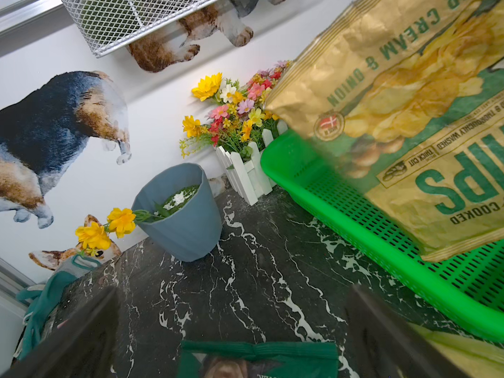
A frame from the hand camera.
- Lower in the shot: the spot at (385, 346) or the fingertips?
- In the shot, the spot at (385, 346) appears lower than the fingertips.
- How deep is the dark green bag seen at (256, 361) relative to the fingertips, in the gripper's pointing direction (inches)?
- About 3.2 inches along the axis.
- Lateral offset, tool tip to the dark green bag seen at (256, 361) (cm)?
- Probably 2.3 centimetres to the right.
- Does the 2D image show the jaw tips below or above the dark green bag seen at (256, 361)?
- In the 2D image, the jaw tips are above the dark green bag seen at (256, 361).
